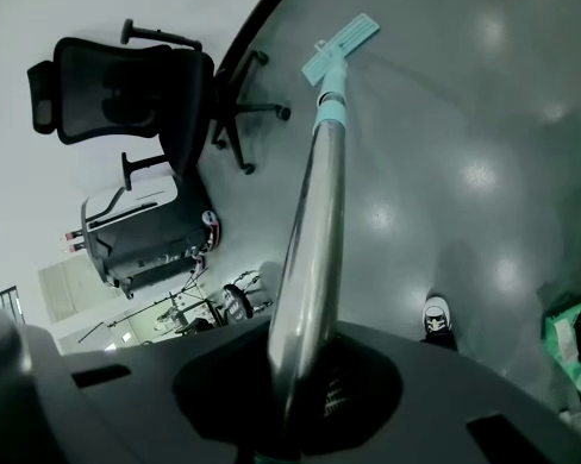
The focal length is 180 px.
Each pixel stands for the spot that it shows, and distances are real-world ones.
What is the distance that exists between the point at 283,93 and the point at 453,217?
90.3 centimetres

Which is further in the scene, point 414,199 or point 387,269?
point 387,269

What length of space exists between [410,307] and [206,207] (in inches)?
62.27

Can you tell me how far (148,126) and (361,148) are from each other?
109.5 centimetres

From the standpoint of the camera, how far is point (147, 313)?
185.9 cm

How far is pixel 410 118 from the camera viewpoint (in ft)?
1.551

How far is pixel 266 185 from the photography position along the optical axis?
100.5 cm

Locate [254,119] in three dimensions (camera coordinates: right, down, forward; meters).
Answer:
(-0.214, -0.646, 0.920)

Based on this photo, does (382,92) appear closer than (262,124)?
Yes

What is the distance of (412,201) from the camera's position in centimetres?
55.6

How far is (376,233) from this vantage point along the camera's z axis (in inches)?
26.61

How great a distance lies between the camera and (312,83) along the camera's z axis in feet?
2.110

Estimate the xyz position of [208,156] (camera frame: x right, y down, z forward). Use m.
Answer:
(-0.677, -0.618, 1.345)

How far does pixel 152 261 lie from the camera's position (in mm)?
1236

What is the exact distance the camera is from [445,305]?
534 mm

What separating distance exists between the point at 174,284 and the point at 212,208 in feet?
4.749

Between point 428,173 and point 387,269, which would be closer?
point 428,173

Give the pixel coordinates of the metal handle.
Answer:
(313, 229)
